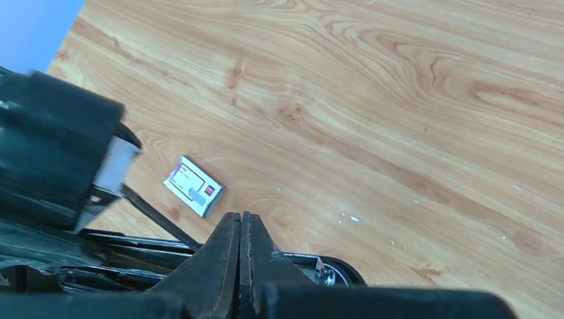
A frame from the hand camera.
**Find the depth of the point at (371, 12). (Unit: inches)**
The camera is 16.6 inches from the point at (371, 12).

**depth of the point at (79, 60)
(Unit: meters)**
0.575 meters, roughly.

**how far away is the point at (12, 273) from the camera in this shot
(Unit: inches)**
I'd say 15.4 inches.

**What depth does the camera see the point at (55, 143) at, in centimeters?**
Looks like 7.5 centimeters.

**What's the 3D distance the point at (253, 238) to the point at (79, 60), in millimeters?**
It comes to 571 millimeters.

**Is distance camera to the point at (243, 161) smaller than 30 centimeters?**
no

